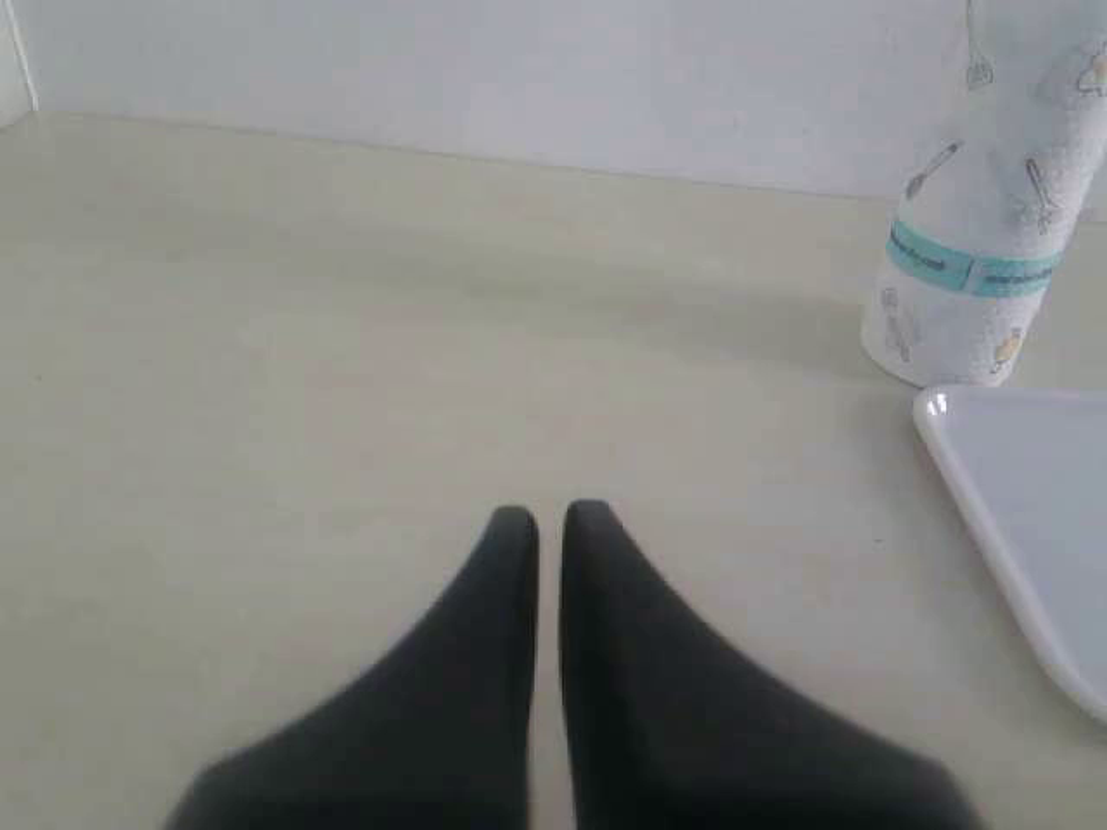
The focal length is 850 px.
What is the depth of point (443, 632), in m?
0.081
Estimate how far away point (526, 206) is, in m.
0.579
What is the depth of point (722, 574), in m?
0.323
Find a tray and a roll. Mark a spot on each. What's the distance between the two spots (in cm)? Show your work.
Tray: pixel (1038, 500), depth ≈ 36.5 cm
Roll: pixel (976, 225), depth ≈ 39.9 cm
Offset across the image ≈ 12.3 cm
Depth offset = 39.9 − 36.5 = 3.4 cm
Distance = √(offset across the image² + depth offset²) = √(12.3² + 3.4²) = 12.8 cm
